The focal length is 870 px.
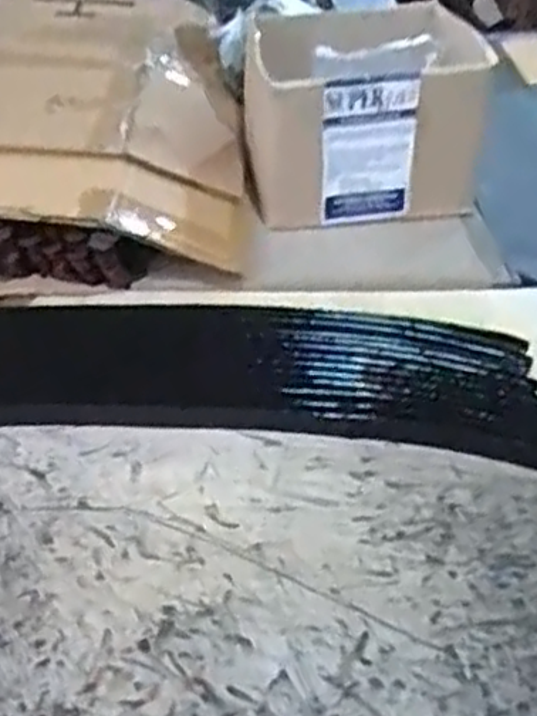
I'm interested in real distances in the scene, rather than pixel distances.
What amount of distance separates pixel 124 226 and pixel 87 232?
0.220ft

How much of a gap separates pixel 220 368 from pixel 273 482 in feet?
0.702

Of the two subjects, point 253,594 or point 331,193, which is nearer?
point 253,594

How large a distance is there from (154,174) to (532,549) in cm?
80.5

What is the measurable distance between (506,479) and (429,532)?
0.127m

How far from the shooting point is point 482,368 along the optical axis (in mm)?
1142

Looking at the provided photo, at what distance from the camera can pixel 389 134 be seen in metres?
1.427

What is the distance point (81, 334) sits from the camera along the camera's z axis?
45.87 inches

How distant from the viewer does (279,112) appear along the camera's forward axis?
142.5 centimetres

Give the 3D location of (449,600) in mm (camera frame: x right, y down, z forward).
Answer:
(176, 237, 859)

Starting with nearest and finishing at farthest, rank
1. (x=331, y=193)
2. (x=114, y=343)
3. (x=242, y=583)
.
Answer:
(x=242, y=583) < (x=114, y=343) < (x=331, y=193)

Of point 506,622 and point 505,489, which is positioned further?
point 505,489

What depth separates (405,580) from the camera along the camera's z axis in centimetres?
87.1

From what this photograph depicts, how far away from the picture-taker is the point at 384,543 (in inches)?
35.89

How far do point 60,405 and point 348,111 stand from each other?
65.2 centimetres

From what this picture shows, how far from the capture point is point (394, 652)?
80.1cm

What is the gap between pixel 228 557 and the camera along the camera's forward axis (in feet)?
2.885

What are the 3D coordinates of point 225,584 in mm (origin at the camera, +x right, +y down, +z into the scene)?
(-42, 225, 849)

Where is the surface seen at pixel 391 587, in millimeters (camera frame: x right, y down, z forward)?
(120, 227, 863)

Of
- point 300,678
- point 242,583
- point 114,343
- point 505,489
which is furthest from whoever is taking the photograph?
point 114,343

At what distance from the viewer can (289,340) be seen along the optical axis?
1.163 m

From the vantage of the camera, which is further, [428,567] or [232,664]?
[428,567]

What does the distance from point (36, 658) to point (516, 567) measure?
1.593 ft
